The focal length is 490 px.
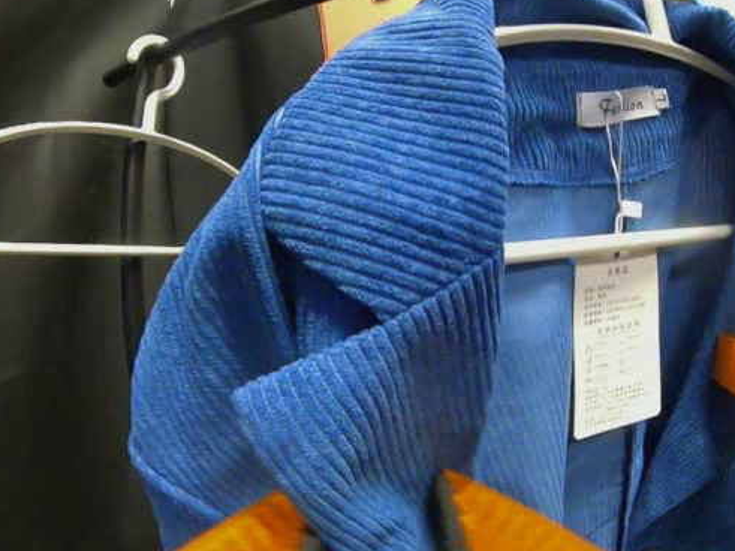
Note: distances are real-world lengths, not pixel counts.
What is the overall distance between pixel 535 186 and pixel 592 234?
1.16 inches

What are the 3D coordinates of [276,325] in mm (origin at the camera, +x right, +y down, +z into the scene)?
(-24, 15, 125)

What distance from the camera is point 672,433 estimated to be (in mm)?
175

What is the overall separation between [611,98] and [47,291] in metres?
0.718

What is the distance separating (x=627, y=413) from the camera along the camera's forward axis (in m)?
0.167

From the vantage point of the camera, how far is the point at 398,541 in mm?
101

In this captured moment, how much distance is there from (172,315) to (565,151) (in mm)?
148

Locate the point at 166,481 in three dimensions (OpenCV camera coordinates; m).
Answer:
(-0.065, 0.076, 0.132)

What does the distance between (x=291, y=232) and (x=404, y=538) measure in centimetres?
9.1

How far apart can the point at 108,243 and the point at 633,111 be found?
78.5 centimetres

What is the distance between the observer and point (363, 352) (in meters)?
0.108

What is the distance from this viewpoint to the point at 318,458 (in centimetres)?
10.2

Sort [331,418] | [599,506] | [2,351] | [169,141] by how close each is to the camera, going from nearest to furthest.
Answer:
[331,418] < [599,506] < [169,141] < [2,351]

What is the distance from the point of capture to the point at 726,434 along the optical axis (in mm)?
165

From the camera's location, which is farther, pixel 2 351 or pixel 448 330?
pixel 2 351

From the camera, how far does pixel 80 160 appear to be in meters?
0.668

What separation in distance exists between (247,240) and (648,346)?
0.154 metres

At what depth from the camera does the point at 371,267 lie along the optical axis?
0.111 metres

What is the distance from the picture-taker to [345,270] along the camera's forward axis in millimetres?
113

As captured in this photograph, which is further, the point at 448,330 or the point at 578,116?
the point at 578,116

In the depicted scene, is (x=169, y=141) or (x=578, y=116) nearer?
(x=578, y=116)

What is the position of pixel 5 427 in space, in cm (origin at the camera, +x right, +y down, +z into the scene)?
(-49.0, 23.9, 47.7)

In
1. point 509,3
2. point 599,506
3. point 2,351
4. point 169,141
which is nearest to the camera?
point 509,3
